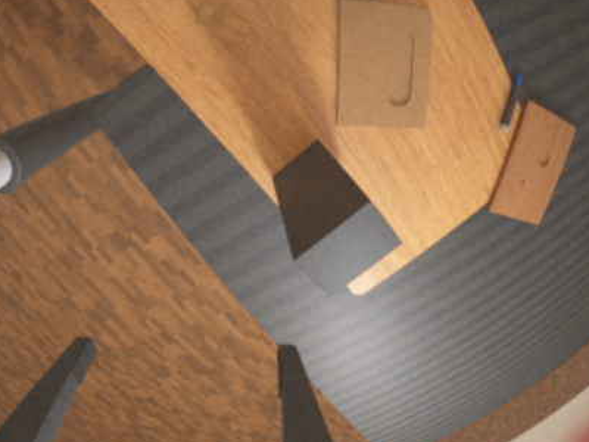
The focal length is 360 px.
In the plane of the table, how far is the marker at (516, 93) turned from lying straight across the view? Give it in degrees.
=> 75
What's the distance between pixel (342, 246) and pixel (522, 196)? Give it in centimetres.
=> 45.2
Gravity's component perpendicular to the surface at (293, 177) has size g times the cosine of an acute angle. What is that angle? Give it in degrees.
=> 90
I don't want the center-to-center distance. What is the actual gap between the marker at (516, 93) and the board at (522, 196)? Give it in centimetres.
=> 2.4
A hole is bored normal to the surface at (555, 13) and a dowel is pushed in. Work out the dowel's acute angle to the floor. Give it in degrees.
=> 90
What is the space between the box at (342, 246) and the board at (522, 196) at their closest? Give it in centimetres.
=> 28.2
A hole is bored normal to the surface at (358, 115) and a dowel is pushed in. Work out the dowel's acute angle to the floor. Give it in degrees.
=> 90
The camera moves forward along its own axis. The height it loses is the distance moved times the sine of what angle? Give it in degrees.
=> 62
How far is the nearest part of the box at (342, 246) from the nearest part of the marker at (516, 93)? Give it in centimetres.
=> 27.2
